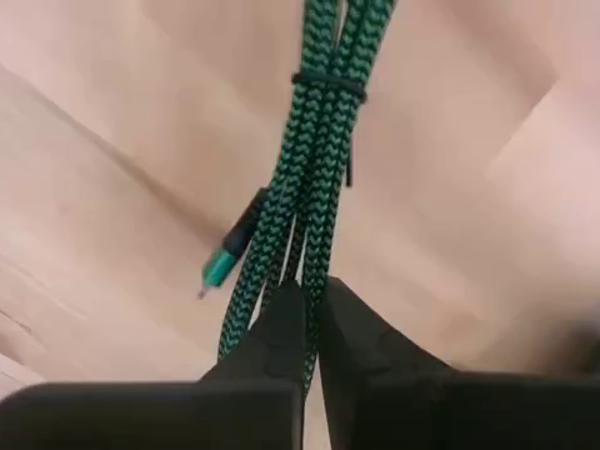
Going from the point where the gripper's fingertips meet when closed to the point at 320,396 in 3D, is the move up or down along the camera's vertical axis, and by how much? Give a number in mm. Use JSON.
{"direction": "down", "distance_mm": 58}

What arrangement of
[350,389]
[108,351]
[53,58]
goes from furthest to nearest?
1. [108,351]
2. [53,58]
3. [350,389]

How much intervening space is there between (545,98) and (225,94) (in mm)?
133

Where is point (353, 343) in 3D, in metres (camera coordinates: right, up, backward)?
(0.009, -0.020, -0.071)

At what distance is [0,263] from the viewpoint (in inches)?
5.56

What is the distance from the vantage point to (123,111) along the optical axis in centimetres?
14.1

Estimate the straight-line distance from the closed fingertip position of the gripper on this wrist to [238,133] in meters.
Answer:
0.073

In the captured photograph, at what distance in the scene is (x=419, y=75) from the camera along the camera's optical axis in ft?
0.535

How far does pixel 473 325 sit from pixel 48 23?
21.0 centimetres

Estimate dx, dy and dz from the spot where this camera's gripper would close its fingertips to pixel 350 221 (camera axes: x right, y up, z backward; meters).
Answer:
(0.019, 0.020, -0.059)

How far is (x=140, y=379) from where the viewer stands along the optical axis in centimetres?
16.1

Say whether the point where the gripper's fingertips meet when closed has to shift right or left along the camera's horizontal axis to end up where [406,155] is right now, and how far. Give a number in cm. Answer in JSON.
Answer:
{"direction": "right", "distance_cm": 4.1}

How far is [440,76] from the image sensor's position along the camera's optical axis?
165mm

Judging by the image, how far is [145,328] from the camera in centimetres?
15.8

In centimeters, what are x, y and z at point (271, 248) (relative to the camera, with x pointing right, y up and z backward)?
(-0.7, -0.6, -10.3)

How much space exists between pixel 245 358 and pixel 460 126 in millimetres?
144

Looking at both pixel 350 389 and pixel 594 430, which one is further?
pixel 350 389

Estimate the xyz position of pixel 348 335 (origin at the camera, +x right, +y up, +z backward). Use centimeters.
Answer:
(0.8, -2.0, -7.3)

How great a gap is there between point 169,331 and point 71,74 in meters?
0.103

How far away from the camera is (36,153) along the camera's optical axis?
137 millimetres

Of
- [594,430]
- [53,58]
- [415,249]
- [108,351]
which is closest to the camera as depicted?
[594,430]

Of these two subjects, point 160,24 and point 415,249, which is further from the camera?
point 415,249

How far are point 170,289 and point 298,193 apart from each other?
0.269 ft

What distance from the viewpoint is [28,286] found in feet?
0.475

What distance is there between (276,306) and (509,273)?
14.4 cm

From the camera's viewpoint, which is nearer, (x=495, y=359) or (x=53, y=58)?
(x=53, y=58)

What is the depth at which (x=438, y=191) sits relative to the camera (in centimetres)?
17.4
